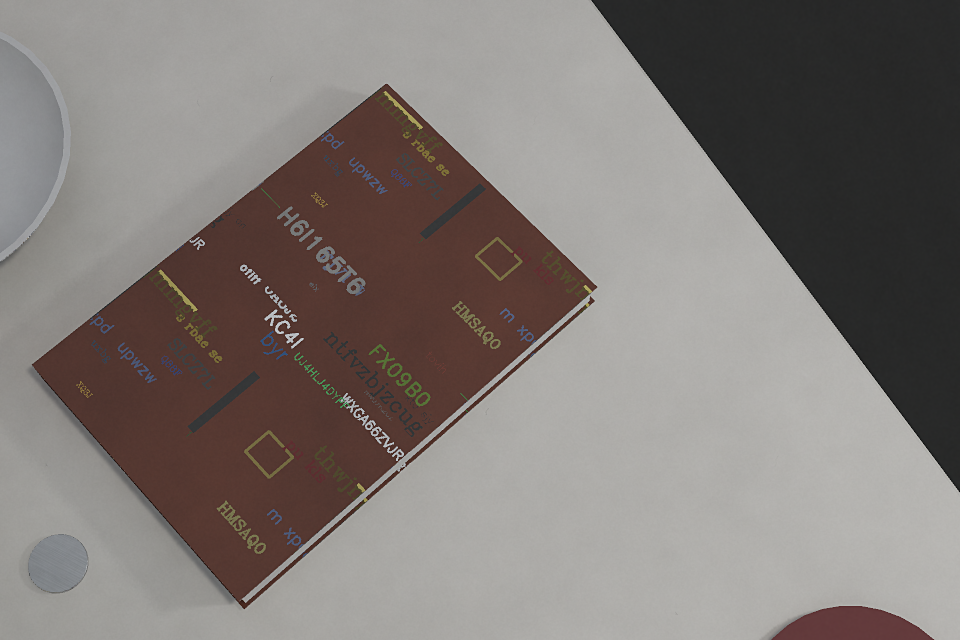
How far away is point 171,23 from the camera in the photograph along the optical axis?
0.741 meters

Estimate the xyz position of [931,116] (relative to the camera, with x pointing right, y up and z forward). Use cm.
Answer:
(29.5, 13.3, 102.7)

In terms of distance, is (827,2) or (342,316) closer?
(342,316)

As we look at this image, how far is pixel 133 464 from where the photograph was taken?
25.37 inches

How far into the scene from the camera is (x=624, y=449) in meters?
0.665

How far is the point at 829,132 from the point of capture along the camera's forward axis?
1167mm

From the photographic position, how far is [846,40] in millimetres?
1075

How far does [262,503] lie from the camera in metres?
0.639

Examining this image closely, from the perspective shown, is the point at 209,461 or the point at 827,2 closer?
the point at 209,461

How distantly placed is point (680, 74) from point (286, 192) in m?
0.734

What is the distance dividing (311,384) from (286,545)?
0.226 ft

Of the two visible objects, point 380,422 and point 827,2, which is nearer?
point 380,422

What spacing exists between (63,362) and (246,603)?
12.8cm

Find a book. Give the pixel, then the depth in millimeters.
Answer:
(315,340), 665 millimeters

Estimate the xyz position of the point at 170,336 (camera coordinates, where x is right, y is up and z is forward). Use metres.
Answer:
(-0.131, -0.007, 0.665)

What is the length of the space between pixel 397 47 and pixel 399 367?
0.166 metres

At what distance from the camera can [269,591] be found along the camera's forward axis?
0.642m

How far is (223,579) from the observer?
0.627 metres
